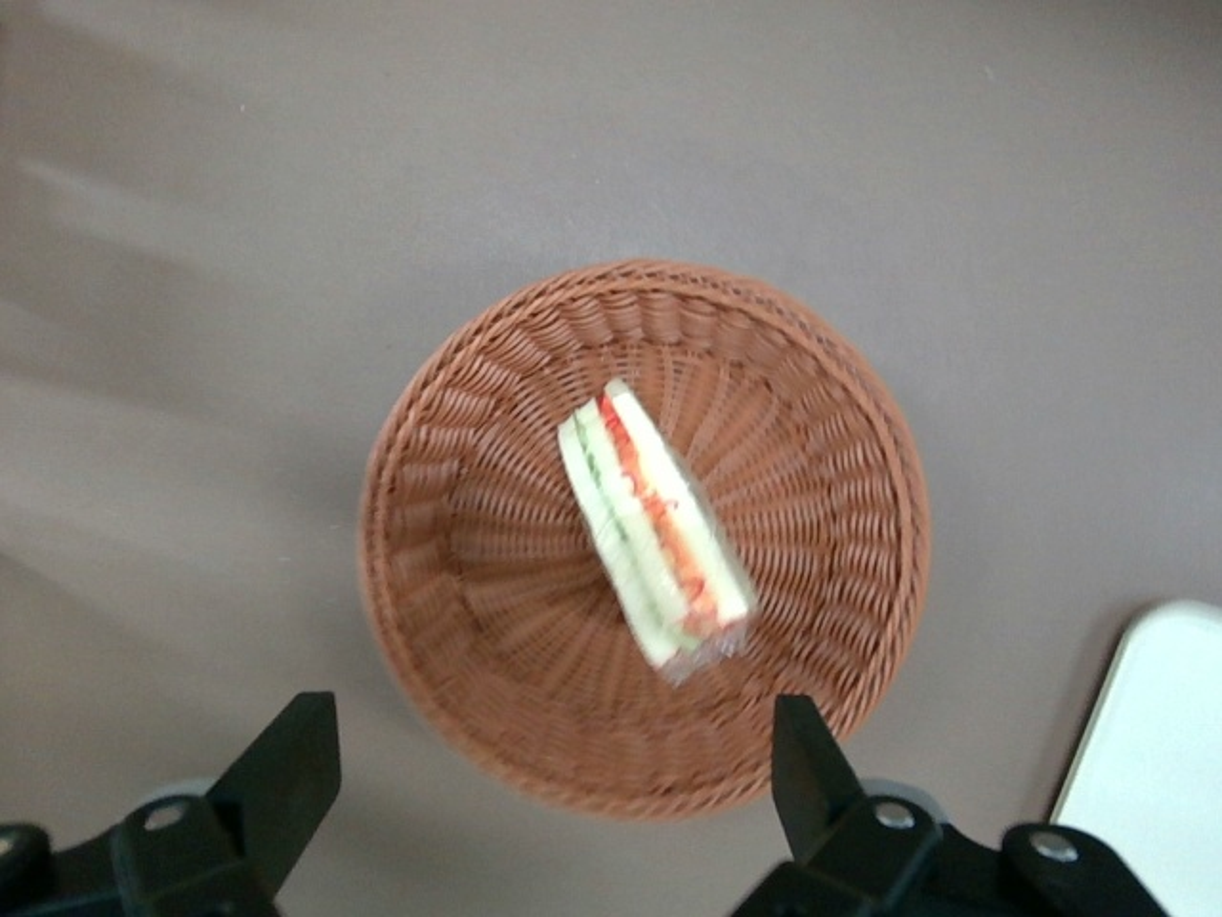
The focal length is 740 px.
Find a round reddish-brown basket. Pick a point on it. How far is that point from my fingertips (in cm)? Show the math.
Where the fingertips would meet: at (561, 705), depth ≈ 16.3 cm
Round reddish-brown basket: at (461, 575), depth ≈ 42.4 cm
Ahead = object depth - fingertip depth = 42.4 - 16.3 = 26.1 cm
Right of the fingertips ≈ -7.7 cm
Down from the fingertips ≈ 0.9 cm
Straight-line distance = √(ahead² + right² + down²) = √(26.1² + (-7.7)² + 0.9²) = 27.2 cm
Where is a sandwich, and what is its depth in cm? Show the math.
Position in the image: (653, 533)
Edge pixels: (601, 556), (702, 502)
Span in pixels = √((702 - 601)² + (556 - 502)²) = 115 px
True span ≈ 5.3 cm
Depth = focal length × true span / span in pixels = 740 × 5.3 / 115 = 34.1 cm
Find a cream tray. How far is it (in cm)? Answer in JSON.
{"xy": [1165, 747], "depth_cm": 45.0}
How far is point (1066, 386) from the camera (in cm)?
42.7
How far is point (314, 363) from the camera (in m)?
0.42
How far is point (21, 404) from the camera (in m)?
0.42
